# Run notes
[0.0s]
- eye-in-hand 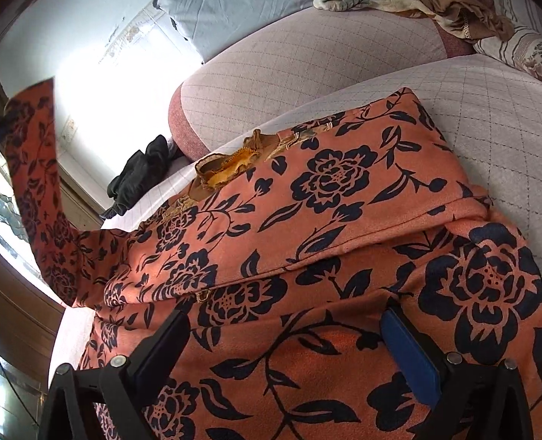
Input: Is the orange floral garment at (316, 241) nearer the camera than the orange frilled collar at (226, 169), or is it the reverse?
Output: The orange floral garment
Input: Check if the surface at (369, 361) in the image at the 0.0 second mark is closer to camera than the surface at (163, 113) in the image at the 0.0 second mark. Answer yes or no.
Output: Yes
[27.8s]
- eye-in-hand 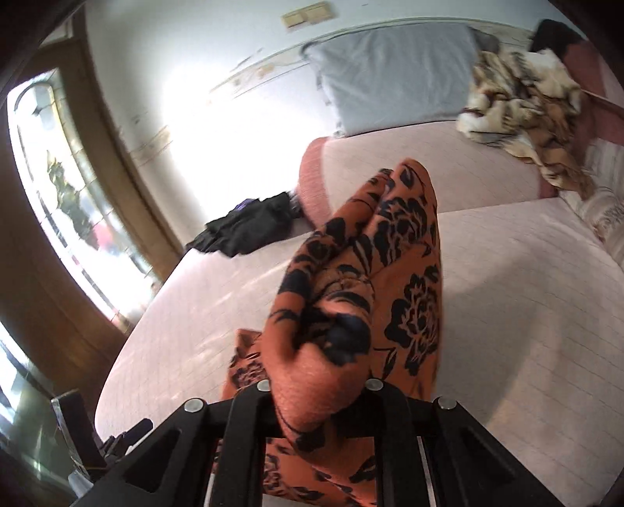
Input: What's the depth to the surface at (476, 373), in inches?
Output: 9.3 in
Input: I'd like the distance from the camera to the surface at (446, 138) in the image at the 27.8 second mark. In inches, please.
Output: 19.3 in
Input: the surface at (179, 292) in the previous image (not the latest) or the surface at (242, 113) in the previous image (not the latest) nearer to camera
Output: The surface at (179, 292) in the previous image (not the latest)
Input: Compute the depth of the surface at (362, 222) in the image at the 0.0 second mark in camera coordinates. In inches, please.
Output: 5.0 in
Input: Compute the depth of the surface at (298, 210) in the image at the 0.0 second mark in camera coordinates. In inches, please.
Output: 6.6 in
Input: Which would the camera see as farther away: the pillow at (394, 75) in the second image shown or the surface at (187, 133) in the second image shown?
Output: The surface at (187, 133) in the second image shown
